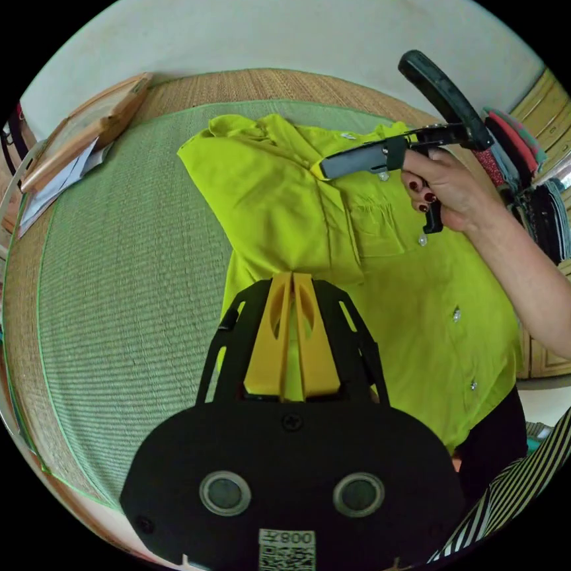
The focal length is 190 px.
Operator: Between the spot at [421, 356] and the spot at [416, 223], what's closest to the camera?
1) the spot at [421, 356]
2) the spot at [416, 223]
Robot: 1
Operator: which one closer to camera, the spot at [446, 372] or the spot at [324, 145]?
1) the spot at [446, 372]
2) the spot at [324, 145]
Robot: 1
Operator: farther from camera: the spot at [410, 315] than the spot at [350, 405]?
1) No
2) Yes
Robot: 2
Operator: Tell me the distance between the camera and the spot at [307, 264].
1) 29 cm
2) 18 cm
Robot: 2
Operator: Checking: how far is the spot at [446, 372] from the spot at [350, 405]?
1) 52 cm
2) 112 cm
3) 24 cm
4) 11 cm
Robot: 3
